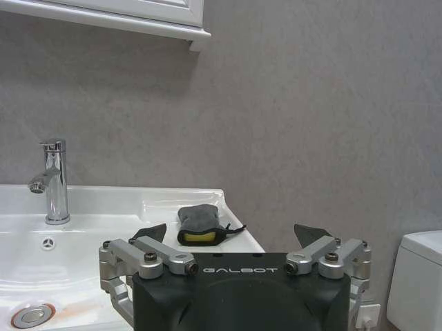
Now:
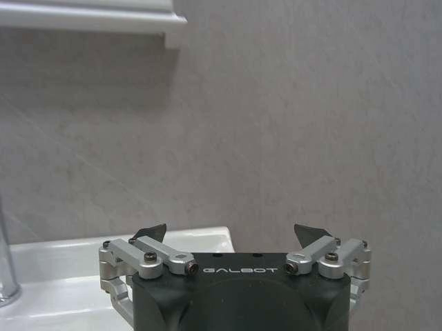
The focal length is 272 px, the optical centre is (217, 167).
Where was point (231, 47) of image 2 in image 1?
[237, 54]
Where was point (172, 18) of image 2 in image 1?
[201, 32]
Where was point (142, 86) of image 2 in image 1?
[169, 77]
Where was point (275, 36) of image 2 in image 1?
[271, 49]
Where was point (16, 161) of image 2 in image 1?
[72, 122]
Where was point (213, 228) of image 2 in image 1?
[211, 189]
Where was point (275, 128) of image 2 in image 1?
[264, 118]
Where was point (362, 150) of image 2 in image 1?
[329, 142]
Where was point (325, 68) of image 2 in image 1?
[306, 77]
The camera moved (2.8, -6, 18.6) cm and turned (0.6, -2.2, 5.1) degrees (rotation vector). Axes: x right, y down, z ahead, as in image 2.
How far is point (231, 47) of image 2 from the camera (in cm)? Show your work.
Match in image 1: (237, 54)
Lens distortion: small
Corrected for the turn = (237, 54) rotated by (-0.6, 2.2, -5.1) degrees = (237, 55)
Disparity in y = 55 − 47 = 8 px, too small to triangulate
Estimated depth ≈ 54.1 cm
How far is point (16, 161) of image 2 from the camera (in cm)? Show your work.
Match in image 1: (72, 122)
Lens distortion: small
Corrected for the turn = (72, 122) rotated by (-0.6, 2.2, -5.1) degrees = (82, 138)
Disparity in x = 82 − 16 = 66 px
Pixels from centre = 82 − 217 = -135 px
Depth = (focal length × move right − pixels from centre × move ahead) / disparity = (272 × 2.8 − (-135) × 18.6) / 66 = (761.6 − (-2511)) / 66 = 3272.6 / 66 = 49.6 cm
